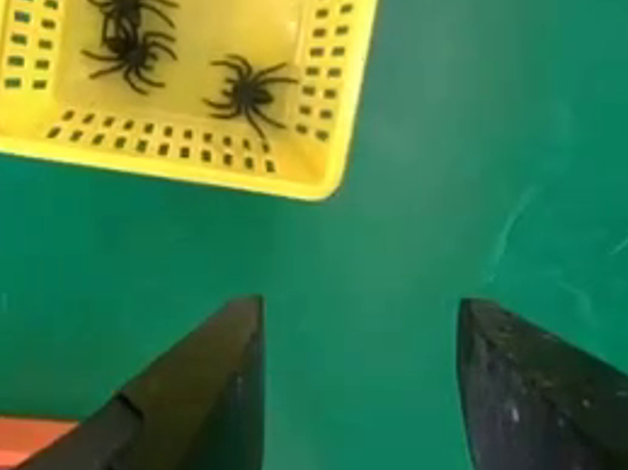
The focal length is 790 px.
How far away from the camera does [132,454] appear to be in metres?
0.064

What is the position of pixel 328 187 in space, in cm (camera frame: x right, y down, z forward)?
(0.4, -1.5, 24.8)

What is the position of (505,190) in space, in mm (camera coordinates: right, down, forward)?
(77, -18, 317)

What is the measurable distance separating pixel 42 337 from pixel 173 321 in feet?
0.166

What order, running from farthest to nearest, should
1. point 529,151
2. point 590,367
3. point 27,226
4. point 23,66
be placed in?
point 529,151
point 27,226
point 23,66
point 590,367

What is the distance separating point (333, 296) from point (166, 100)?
0.101m

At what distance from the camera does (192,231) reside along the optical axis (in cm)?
30.2

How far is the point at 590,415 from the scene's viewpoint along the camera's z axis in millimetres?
73

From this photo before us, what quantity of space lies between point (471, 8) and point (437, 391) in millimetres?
155

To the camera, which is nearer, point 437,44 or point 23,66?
point 23,66

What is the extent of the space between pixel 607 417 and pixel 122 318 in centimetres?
25.4

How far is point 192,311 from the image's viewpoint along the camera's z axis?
1.011 feet

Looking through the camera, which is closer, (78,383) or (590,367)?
(590,367)

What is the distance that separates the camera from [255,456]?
94 mm

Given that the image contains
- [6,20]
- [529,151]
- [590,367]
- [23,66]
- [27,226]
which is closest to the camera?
[590,367]

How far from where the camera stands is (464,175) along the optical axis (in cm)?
31.3

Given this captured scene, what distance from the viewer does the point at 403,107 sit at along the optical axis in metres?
0.304

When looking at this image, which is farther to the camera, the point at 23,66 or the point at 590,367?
the point at 23,66

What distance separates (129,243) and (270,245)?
0.054m

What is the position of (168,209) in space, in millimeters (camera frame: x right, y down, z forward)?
(-56, -10, 299)

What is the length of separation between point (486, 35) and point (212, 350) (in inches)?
9.75

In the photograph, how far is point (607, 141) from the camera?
0.319 meters

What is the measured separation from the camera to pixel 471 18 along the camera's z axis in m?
0.302
